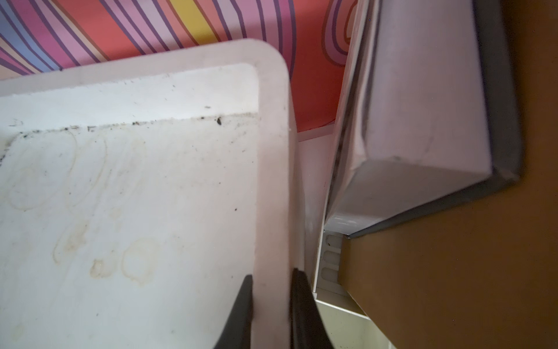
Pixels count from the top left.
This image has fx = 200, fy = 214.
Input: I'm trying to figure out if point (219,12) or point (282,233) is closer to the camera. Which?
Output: point (282,233)
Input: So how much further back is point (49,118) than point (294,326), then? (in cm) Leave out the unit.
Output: 9.2
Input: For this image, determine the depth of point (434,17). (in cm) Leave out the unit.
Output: 7.6
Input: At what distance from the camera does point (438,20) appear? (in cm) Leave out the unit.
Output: 7.6
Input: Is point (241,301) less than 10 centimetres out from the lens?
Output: yes
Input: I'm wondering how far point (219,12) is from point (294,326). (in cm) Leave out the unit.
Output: 26.8
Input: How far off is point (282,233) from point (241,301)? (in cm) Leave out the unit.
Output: 3.0
